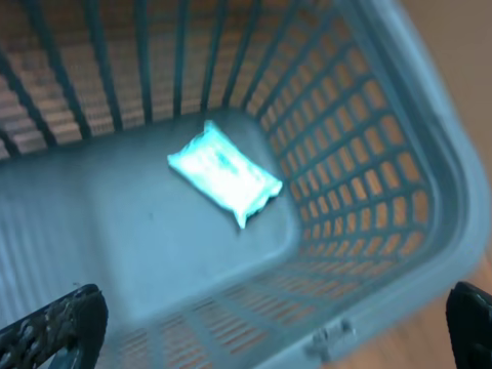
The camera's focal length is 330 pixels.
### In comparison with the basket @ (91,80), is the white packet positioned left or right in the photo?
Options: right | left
right

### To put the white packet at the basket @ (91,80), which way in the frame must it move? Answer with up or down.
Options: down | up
up

